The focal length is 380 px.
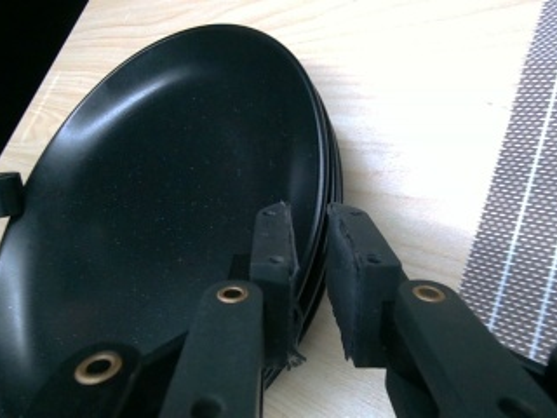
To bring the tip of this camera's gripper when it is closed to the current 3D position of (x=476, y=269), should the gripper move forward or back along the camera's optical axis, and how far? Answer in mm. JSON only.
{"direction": "forward", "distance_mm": 23}

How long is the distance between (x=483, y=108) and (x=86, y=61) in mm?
367

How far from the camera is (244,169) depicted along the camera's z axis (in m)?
0.186

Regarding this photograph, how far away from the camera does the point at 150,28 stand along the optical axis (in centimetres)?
32.7

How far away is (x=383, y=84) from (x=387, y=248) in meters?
0.126

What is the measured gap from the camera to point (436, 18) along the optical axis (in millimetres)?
182

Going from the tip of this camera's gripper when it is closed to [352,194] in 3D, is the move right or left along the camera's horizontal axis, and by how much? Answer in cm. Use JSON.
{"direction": "right", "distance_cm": 2.5}

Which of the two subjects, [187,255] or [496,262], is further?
[187,255]

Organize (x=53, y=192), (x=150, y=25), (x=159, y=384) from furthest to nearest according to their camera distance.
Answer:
(x=150, y=25) > (x=53, y=192) > (x=159, y=384)

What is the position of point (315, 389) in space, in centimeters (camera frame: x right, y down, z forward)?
(1.5, 7.1, 14.8)

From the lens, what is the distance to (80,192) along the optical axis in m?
0.235

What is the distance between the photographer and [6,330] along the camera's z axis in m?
0.202

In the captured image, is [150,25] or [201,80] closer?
[201,80]

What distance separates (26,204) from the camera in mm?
232

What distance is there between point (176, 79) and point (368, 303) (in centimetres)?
19.3

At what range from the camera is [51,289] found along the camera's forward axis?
0.696 ft

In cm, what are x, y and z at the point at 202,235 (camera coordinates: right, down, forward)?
(-3.8, 1.3, 18.8)

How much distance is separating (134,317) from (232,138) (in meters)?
0.104

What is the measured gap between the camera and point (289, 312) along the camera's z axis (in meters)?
0.077

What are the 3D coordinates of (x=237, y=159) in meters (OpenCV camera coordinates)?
(-0.021, -0.025, 0.190)

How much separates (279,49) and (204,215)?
0.087m

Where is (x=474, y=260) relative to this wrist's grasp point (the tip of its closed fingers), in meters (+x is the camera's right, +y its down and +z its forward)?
(0.063, 0.010, 0.024)

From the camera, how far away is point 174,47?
0.219m

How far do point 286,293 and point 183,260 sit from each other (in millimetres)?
124

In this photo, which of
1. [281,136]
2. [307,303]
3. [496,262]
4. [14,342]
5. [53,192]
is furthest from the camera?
[53,192]

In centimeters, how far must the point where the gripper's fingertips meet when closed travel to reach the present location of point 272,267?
3.8

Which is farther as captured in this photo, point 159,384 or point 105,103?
point 105,103
